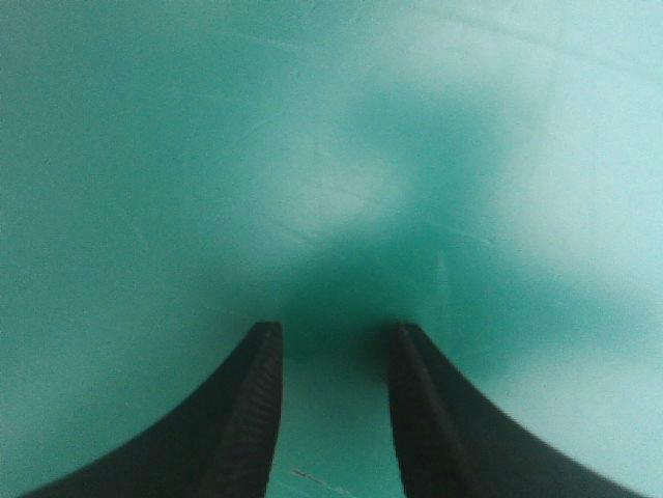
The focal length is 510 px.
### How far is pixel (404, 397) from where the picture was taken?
10.2 cm.

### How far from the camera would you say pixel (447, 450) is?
7.2 cm.

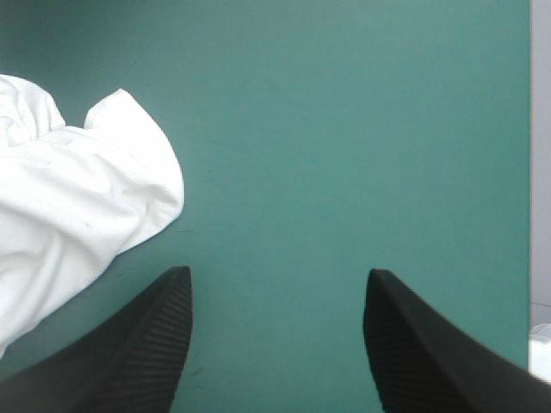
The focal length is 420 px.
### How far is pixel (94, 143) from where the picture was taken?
31.8 cm.

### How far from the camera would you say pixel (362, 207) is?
38.5 cm.

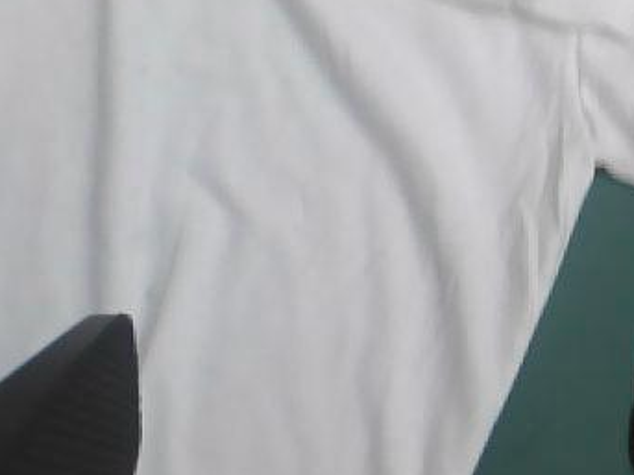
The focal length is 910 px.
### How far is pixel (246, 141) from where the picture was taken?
36.4 cm.

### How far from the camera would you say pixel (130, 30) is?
37.8 cm.

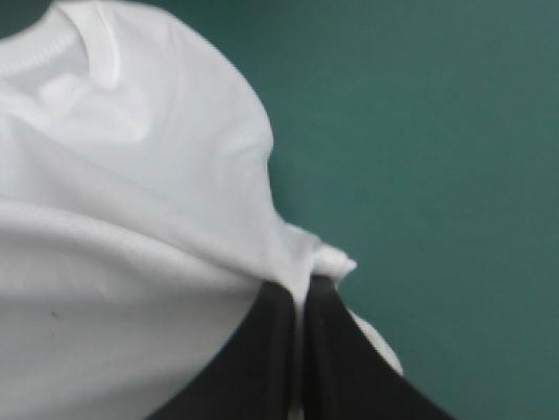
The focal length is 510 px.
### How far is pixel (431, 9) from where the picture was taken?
36.2 cm.

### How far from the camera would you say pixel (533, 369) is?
31.8 cm.

